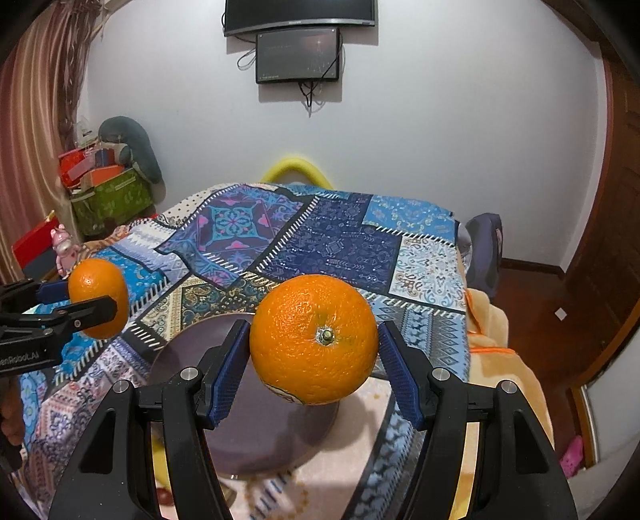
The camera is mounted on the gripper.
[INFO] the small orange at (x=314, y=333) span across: 5.7 centimetres.
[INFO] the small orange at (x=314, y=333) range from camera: 9.7 centimetres.
